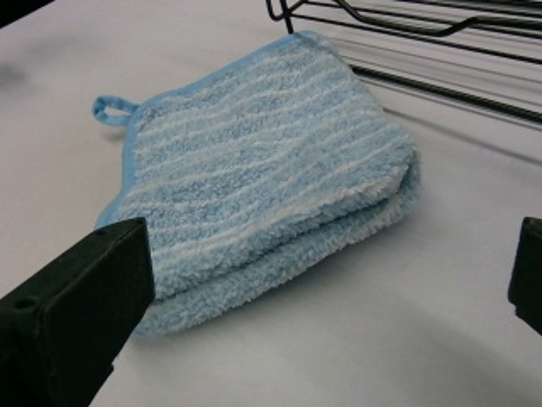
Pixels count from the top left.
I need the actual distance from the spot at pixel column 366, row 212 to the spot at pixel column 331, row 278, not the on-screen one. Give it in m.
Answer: 0.032
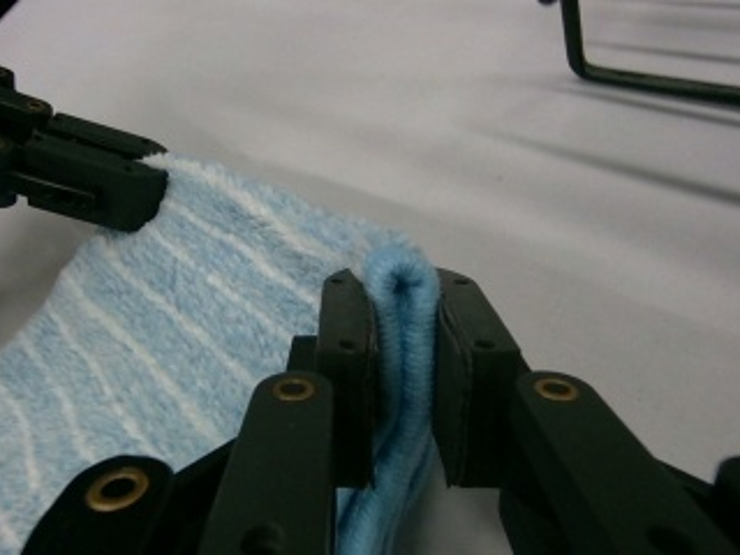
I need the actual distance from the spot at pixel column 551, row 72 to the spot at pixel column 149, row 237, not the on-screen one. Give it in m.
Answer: 0.137
